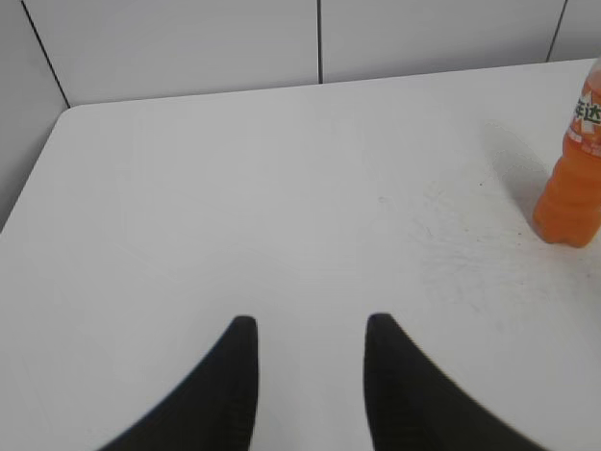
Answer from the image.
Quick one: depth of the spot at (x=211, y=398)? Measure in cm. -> roughly 8.2 centimeters
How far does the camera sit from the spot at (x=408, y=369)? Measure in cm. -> roughly 9.1 centimeters
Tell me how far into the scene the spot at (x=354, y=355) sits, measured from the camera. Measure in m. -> roughly 0.411 meters
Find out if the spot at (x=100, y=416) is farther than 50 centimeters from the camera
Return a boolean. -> false
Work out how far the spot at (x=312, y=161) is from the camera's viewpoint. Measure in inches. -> roughly 23.9 inches
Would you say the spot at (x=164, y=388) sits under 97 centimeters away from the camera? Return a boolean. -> true
